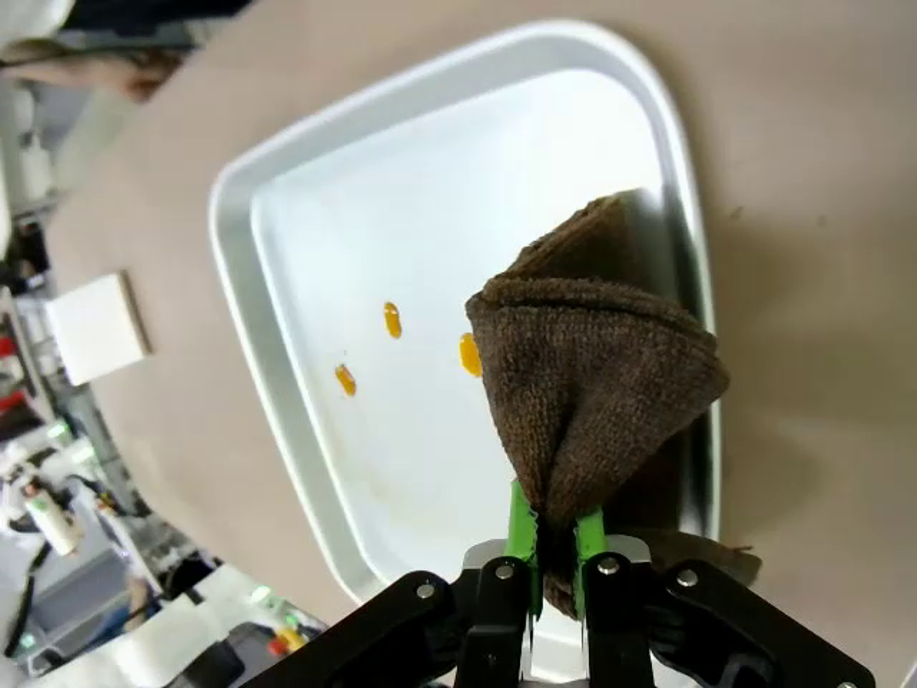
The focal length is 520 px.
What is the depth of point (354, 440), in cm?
35.1
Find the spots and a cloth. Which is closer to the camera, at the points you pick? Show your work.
Spots: at (390, 320), depth ≈ 28.5 cm
Cloth: at (595, 379), depth ≈ 11.3 cm
Comparison: 11.3 < 28.5
Closer to the camera: cloth
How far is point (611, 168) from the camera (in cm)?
18.5
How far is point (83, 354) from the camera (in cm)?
49.8
